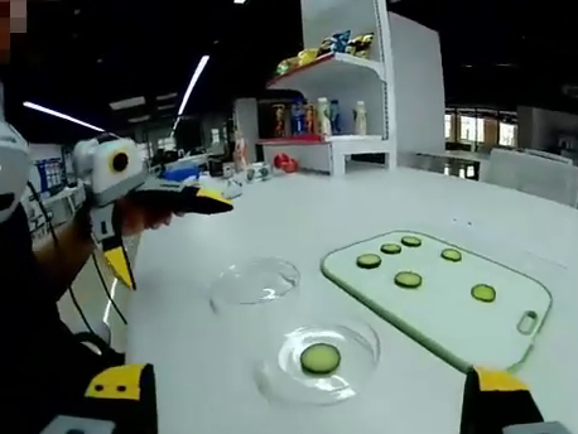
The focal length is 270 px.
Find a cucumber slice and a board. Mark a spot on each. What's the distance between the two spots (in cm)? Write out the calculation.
Cucumber slice: at (321, 358), depth ≈ 20.6 cm
Board: at (466, 331), depth ≈ 21.2 cm
Gap across the image ≈ 14.2 cm
Depth gap = 21.2 - 20.6 = 0.6 cm
Straight-line distance = sqrt(gap across the image^2 + depth gap^2) = sqrt(14.2^2 + 0.6^2) = 14.2 cm
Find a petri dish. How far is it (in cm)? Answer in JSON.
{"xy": [282, 377], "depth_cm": 19.6}
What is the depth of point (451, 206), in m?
0.607
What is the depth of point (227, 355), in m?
0.222
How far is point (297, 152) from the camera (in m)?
1.255
